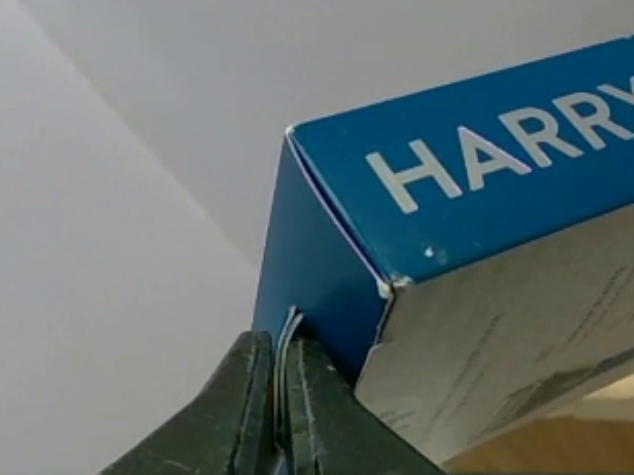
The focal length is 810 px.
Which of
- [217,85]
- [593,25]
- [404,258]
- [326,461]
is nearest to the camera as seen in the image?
[326,461]

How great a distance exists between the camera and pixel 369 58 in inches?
24.72

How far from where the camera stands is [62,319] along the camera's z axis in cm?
83.4

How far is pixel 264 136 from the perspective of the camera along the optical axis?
772 mm

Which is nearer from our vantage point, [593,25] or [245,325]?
[593,25]

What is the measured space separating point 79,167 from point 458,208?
0.814 metres

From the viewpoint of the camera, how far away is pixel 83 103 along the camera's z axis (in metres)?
0.888

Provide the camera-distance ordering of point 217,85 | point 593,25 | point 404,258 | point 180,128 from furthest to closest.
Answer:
point 180,128
point 217,85
point 593,25
point 404,258

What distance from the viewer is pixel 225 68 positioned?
2.412 ft

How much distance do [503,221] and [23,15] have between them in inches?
34.16

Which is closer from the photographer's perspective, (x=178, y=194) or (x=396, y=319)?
(x=396, y=319)

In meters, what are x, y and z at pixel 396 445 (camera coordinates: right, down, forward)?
(0.009, 0.023, 0.091)

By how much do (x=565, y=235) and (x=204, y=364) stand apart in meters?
0.825

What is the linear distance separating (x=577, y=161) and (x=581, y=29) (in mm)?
426

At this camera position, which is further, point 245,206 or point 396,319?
point 245,206

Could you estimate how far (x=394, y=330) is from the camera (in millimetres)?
112

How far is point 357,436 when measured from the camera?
0.093 m

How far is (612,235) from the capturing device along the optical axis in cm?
12.3

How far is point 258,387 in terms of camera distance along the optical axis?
0.391 feet

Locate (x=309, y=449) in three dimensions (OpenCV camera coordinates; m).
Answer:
(-0.001, 0.023, 0.090)

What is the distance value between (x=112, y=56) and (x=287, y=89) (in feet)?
0.742

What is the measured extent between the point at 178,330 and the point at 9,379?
0.190m

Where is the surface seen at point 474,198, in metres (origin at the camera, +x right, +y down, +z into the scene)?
(0.022, -0.005, 0.113)
